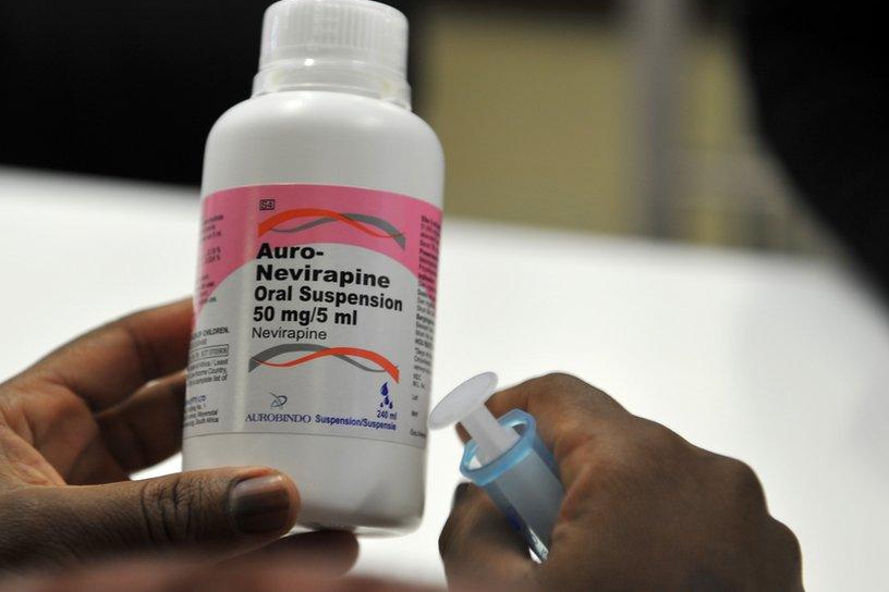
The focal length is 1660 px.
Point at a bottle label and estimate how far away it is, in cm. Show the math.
Position in the image: (313, 312)
Edges: (265, 430), (365, 190)
Size in pixels = √((365 - 265)² + (430 - 190)²) = 260 px
Actual size ≈ 7.2 cm
Depth = focal length · actual size / size in pixels = 1660 · 7.2 / 260 = 46.0 cm
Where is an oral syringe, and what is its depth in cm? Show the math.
Position in the image: (507, 459)
Edges: (459, 385), (548, 555)
Size in pixels = √((548 - 459)² + (555 - 385)²) = 192 px
Actual size ≈ 5.3 cm
Depth = focal length · actual size / size in pixels = 1660 · 5.3 / 192 = 45.8 cm
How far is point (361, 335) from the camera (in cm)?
45.8
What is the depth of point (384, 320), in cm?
46.2
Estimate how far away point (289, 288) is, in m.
0.46
